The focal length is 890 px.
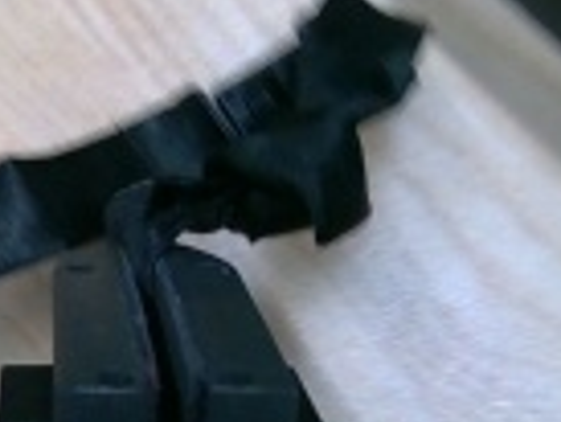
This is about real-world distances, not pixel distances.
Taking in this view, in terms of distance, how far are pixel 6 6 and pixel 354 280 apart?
75 mm

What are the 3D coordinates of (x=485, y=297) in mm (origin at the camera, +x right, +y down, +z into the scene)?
(27, 12, 130)

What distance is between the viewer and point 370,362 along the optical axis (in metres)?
0.124

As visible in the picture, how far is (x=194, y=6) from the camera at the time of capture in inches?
5.93

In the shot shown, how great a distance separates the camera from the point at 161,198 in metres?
0.109

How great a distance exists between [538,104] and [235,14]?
4.8 cm

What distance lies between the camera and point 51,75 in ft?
0.468

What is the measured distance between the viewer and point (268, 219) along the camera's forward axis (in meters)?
0.109

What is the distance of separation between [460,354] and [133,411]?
60mm

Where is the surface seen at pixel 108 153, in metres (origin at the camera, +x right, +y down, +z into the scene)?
(-0.022, -0.007, 0.111)

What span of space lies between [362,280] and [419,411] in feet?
0.064

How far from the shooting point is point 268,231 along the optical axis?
110 mm

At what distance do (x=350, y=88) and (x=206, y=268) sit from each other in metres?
0.036

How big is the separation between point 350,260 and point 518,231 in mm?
23

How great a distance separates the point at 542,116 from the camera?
14.5cm

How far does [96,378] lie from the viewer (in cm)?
7.8

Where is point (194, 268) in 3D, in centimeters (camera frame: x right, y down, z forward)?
(-1.0, 0.6, 10.1)

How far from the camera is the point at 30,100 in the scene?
0.460 feet
